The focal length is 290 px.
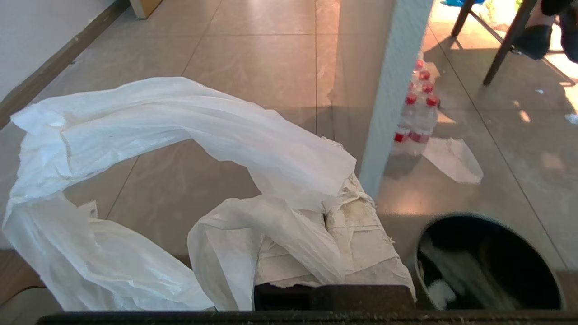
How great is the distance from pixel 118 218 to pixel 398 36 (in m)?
0.867

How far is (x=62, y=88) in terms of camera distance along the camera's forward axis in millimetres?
1291

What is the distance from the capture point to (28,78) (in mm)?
1240

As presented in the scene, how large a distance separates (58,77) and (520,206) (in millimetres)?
1900

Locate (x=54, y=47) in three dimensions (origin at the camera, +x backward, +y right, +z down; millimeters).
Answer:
(-1365, -1117, -553)

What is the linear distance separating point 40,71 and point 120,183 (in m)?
0.819

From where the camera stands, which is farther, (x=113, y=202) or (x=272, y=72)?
(x=272, y=72)

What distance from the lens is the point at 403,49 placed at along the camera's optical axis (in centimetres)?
32.1

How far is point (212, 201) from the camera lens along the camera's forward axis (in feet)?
2.849

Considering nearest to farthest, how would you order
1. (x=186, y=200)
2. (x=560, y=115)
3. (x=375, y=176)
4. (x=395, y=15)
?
(x=395, y=15)
(x=375, y=176)
(x=186, y=200)
(x=560, y=115)

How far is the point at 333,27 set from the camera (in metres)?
1.582

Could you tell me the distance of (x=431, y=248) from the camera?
1.714 ft

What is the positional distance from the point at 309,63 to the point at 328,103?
0.303m

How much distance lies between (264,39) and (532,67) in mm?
1269

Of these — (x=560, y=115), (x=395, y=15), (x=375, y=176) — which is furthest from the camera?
(x=560, y=115)

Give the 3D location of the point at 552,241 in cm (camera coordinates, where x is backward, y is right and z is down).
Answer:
(-77.6, 69.9, 20.6)

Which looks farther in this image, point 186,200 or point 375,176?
point 186,200

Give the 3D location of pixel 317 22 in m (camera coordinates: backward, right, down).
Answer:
(-1.628, 0.146, -0.792)

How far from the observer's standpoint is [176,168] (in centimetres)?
95.9

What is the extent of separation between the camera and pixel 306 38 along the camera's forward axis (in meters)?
1.518

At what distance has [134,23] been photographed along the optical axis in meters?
1.706

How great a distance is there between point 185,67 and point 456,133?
1.186m

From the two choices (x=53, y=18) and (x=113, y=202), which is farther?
(x=53, y=18)
